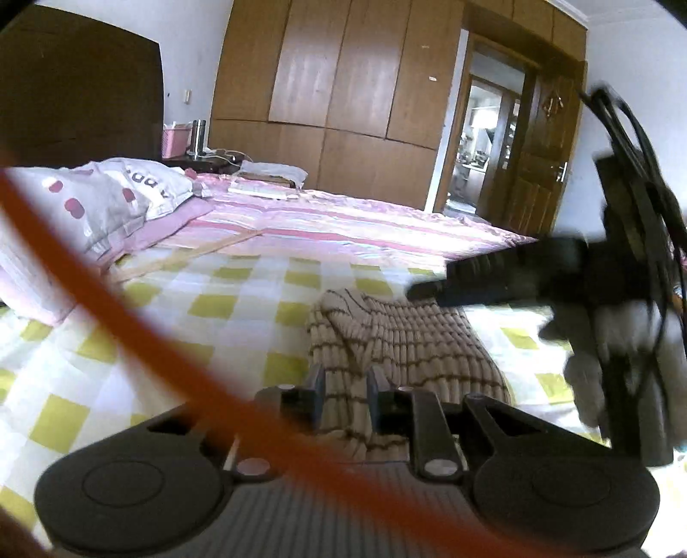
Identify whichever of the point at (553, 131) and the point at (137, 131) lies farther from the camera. point at (553, 131)
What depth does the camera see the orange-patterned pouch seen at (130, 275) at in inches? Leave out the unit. Not in this picture.
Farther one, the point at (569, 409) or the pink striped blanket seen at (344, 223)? pink striped blanket seen at (344, 223)
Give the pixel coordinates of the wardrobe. (344, 86)
